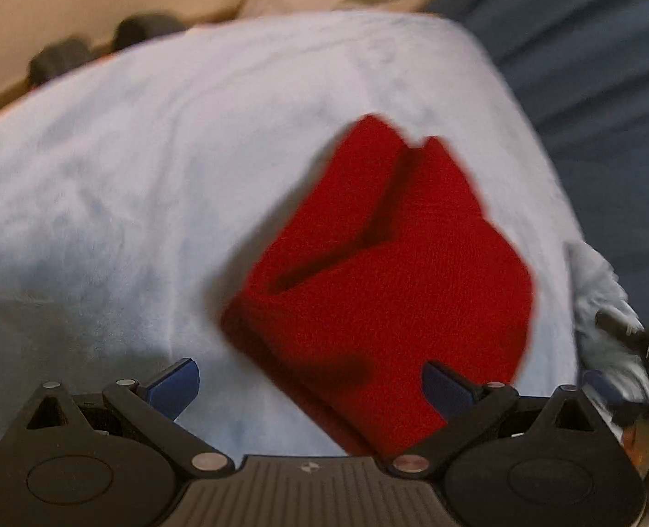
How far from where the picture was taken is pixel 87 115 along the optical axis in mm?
187

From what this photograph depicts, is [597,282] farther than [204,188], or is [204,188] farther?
[597,282]

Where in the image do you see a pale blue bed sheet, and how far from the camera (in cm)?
(138, 192), 20.0 cm

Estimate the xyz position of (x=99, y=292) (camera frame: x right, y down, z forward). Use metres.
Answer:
(-0.132, 0.016, 0.168)

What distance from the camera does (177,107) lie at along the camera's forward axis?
235mm

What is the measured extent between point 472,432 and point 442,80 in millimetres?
707

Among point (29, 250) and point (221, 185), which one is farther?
point (221, 185)

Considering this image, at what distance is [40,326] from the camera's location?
0.14 meters

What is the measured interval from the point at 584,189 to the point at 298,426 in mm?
1373

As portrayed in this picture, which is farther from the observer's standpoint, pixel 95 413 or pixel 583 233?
pixel 583 233

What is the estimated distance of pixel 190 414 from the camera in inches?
7.07

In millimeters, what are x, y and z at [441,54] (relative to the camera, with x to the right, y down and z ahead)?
(280, -502, 668)

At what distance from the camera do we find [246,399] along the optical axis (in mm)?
206

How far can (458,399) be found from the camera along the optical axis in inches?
4.11

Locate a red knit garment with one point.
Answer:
[381, 275]

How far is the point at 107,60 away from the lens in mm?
206

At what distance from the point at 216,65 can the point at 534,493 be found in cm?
35.3

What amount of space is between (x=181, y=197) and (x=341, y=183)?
0.388 ft

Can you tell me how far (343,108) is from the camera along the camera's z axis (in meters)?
0.36
